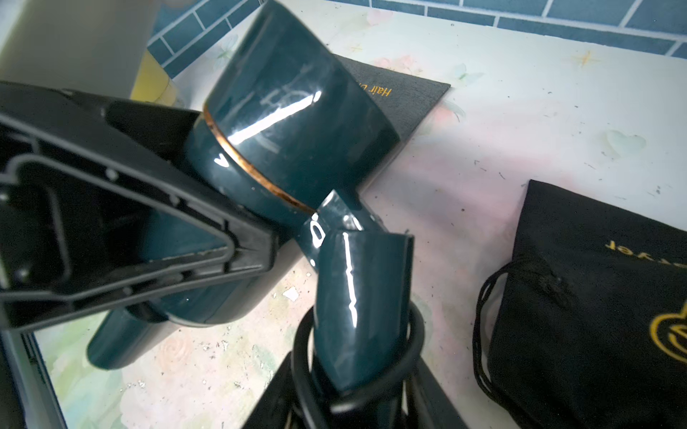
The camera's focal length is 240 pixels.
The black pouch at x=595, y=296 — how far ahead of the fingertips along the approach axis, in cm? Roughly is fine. I'd say 5 centimeters.
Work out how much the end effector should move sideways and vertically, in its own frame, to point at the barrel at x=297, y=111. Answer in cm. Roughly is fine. Move the gripper 2 centimeters to the left and 8 centimeters up.
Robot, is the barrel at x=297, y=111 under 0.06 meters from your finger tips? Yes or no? no
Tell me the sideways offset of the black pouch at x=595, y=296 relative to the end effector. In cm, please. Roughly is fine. 16 centimeters to the right, approximately.
